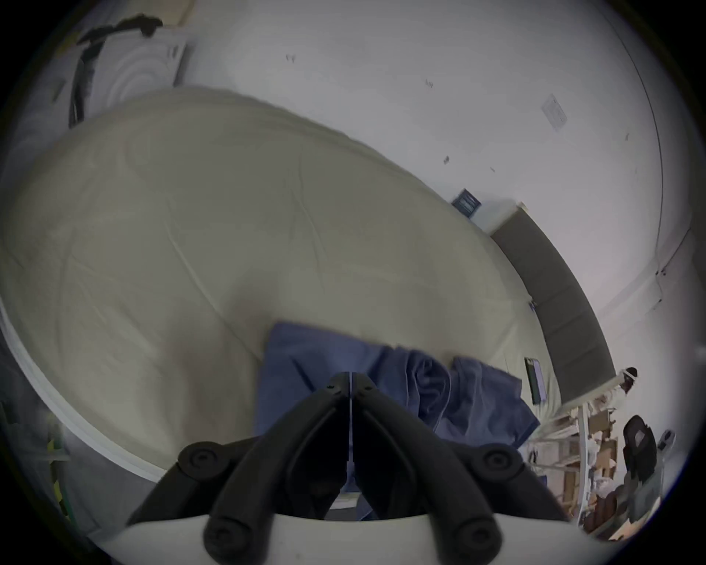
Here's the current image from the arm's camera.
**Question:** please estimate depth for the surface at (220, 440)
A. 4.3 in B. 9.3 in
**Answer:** A

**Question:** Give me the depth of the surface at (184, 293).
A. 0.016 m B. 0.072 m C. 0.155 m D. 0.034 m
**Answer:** C

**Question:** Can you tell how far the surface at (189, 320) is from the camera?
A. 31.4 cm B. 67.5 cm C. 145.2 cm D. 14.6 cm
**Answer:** D

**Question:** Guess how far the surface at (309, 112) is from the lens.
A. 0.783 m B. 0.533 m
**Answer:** A

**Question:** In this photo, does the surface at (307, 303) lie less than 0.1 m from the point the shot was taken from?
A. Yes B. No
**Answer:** B

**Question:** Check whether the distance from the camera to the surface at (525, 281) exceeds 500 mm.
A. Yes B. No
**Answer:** A

